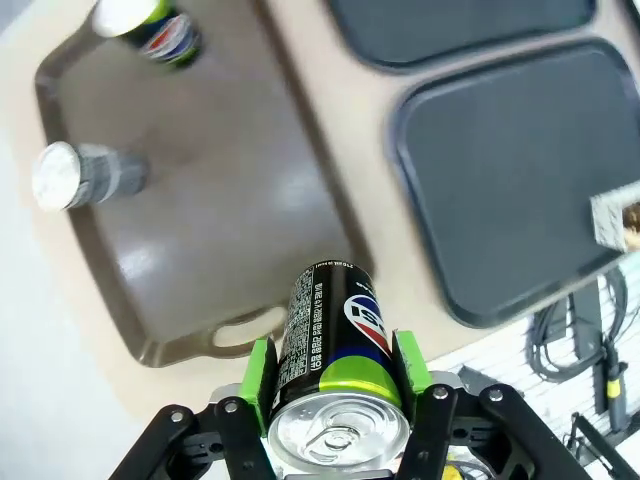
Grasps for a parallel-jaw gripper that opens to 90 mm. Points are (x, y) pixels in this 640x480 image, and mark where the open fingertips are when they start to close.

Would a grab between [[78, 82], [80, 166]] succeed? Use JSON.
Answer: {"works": false, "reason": "finger_hits_object"}

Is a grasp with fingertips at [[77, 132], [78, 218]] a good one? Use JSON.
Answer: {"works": true}

